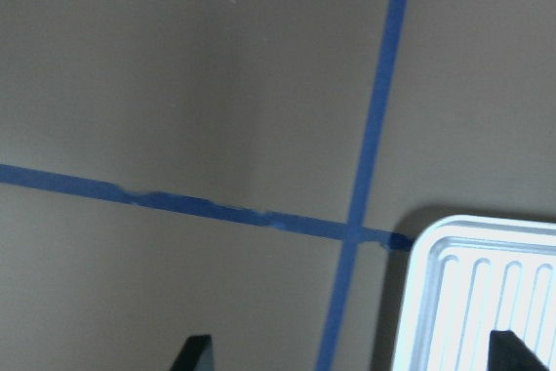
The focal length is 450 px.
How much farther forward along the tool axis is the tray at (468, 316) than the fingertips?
The tray at (468, 316) is 4.5 inches ahead.
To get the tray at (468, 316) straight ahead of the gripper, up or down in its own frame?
It's down in the gripper's frame.
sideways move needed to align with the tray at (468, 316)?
3.2 inches to the right, more or less.
